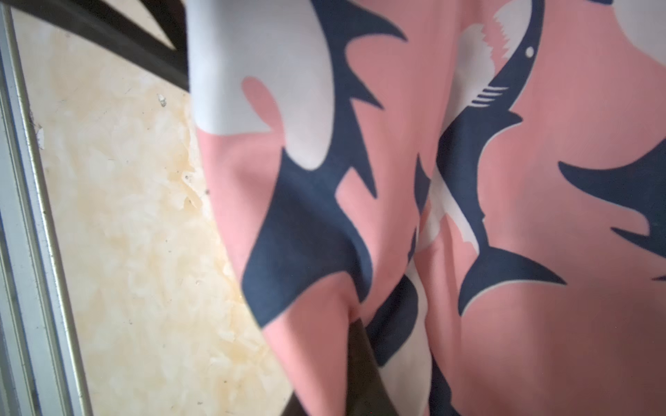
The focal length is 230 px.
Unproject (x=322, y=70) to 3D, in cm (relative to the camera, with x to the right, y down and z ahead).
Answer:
(-0.3, -3.3, 6.1)

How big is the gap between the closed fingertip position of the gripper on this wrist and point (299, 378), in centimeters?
4.3

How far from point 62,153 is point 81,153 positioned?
16 mm

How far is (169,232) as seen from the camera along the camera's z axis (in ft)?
0.513

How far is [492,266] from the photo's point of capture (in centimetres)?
12.1

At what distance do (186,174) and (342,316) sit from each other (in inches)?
5.53

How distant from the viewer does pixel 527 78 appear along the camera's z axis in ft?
0.392

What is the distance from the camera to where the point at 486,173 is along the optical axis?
12.4 cm

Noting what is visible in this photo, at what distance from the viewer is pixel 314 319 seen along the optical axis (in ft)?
0.197

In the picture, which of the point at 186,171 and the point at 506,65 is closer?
the point at 506,65

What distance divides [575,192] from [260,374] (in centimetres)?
20.2

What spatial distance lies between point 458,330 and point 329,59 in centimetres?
12.9

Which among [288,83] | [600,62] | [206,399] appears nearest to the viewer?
[288,83]

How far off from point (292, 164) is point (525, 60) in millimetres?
136

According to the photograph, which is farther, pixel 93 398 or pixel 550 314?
pixel 93 398

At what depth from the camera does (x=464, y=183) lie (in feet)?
0.411

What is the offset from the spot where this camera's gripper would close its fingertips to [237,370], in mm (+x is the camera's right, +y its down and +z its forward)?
(-63, 49, 56)

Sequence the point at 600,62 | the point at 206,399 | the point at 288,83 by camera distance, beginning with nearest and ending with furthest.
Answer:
the point at 288,83 → the point at 600,62 → the point at 206,399

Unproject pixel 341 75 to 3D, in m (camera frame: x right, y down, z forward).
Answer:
(0.002, -0.033, 0.063)

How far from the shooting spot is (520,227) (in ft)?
0.396

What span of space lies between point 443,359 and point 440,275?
0.038 metres

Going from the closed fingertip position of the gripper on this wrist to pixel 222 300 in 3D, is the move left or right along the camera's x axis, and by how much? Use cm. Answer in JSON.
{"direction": "left", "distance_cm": 7.3}

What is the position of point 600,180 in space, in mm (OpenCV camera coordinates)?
(133, -12, 116)

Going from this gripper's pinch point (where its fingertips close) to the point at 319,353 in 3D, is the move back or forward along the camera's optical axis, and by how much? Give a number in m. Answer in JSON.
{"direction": "back", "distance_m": 0.037}

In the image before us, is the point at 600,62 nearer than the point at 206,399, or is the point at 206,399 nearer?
the point at 600,62

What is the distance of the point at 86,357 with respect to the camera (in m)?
0.170

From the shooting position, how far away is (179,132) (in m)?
0.153
